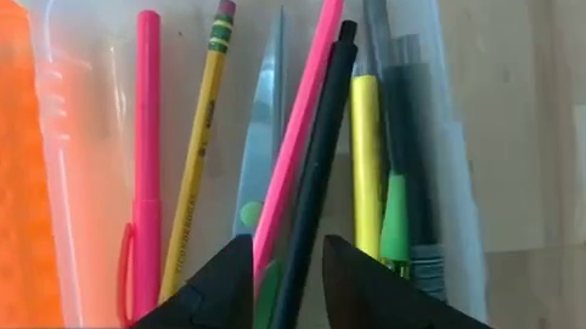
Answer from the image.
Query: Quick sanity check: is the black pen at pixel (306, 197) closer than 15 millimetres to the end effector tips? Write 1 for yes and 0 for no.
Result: 0
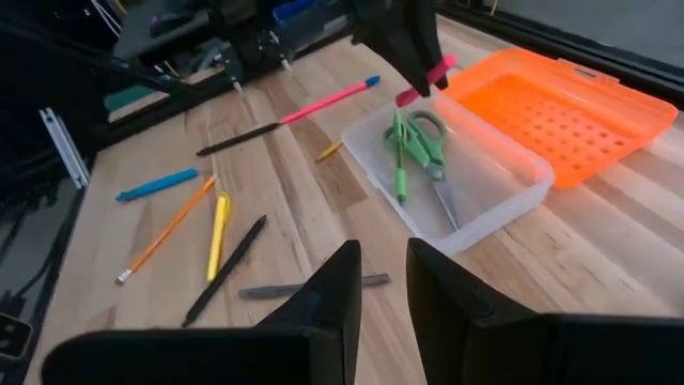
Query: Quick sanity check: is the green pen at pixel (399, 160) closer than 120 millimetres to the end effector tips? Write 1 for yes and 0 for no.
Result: 0
